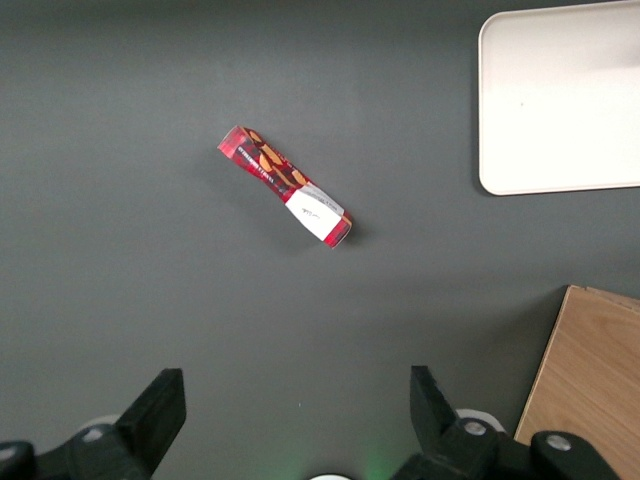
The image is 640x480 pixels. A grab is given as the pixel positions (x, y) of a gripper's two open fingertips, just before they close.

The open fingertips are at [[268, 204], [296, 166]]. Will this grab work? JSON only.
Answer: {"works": true}

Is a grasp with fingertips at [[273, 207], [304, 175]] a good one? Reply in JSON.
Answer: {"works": true}

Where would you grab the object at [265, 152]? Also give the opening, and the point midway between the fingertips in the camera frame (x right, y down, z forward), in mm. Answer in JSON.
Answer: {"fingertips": [[286, 224], [312, 178]], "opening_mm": 76, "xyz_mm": [-33, -62, 555]}

